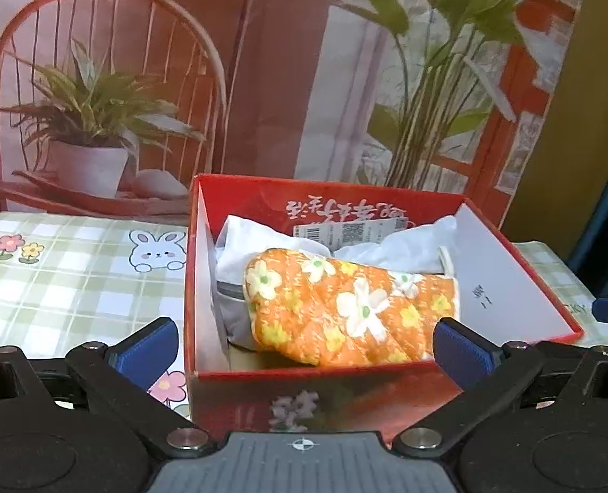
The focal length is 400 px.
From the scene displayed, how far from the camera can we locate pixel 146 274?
1.354 ft

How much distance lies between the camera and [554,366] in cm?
8.4

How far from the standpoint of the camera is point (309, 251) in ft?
1.161

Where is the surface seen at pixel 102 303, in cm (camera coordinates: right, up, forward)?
(-20.2, -6.0, 36.0)

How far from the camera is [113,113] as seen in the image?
499 mm

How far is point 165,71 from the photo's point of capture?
474mm

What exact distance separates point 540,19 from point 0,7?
80.6 centimetres

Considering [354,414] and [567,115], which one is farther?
[567,115]

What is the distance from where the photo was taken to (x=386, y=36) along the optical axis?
18.36 inches

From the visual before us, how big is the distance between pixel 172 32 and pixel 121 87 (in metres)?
0.107

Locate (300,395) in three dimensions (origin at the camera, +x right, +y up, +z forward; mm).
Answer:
(-2, -81, 204)

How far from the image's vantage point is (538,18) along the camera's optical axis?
439 millimetres

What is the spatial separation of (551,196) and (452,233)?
0.414m

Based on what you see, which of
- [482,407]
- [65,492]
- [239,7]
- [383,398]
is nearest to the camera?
[65,492]

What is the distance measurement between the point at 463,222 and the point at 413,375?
253mm

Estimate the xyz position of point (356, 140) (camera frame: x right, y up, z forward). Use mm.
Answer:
(76, 153, 554)

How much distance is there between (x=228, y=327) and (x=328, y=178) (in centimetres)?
32.1

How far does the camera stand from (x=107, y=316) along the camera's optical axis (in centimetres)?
34.9

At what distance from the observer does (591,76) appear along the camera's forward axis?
49.7cm

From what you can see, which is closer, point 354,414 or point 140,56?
point 354,414

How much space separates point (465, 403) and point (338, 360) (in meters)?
0.209

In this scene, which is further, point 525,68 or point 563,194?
point 563,194

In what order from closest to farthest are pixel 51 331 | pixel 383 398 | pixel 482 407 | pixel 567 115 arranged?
pixel 482 407 → pixel 383 398 → pixel 51 331 → pixel 567 115
